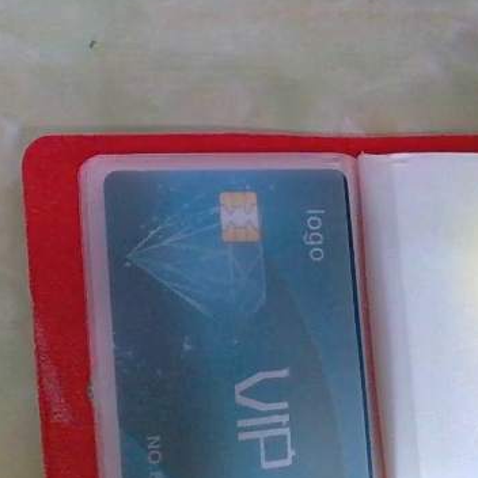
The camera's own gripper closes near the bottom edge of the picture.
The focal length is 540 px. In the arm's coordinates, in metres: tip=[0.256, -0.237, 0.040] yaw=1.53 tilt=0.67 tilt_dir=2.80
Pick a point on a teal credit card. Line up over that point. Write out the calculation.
Teal credit card: at (236, 325)
Where the gripper would land: (223, 442)
Error right in the image ≈ 0.002 m
Error up in the image ≈ 0.024 m
Image right, in the arm's axes = (cos(yaw), sin(yaw)) = (cos(1.53), sin(1.53)) = (0.041, 0.999)
Image up, in the arm's axes = (-sin(yaw), cos(yaw)) = (-0.999, 0.041)
Move = error right × image right + error up × image up = 0.002 × (0.041, 0.999) + 0.024 × (-0.999, 0.041) = (-0.024, 0.003) m
New position = tip + move = (0.256, -0.237) + (-0.024, 0.003) = (0.232, -0.234) m
Distance to move = √((-0.024)² + 0.003²) = 0.024 m
Lined up before the move (within 0.02 m)? 0.024 ≥ 0.02, so no
